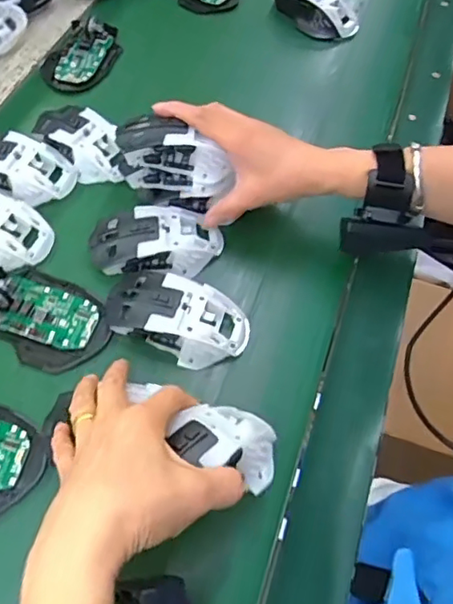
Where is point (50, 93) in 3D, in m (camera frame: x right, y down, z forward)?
(-0.195, -0.232, 0.583)

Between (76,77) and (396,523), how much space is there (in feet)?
1.760

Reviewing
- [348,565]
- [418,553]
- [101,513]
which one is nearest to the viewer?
[101,513]

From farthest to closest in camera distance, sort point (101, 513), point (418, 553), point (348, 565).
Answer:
point (418, 553) > point (348, 565) > point (101, 513)

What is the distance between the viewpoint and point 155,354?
17.99 inches

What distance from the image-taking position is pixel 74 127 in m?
0.526

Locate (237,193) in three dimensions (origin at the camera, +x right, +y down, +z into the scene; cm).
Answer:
(0.9, -9.4, 46.8)

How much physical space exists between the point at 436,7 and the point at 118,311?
592mm

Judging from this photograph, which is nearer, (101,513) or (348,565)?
(101,513)

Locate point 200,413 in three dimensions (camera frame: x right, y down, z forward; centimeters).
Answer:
(-1.8, 6.9, 38.1)

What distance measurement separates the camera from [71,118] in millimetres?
535

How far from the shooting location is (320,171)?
445 millimetres

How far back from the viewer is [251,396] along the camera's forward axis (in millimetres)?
459

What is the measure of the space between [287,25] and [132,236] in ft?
1.286

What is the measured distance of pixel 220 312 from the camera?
46.3 centimetres

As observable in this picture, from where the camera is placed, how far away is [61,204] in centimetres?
52.8

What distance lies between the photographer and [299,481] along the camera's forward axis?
0.428 metres

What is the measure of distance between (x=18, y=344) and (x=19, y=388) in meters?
0.037

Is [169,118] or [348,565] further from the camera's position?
[169,118]

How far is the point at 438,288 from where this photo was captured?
659 mm

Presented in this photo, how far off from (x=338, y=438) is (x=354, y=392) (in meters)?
0.040

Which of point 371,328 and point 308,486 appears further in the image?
point 371,328
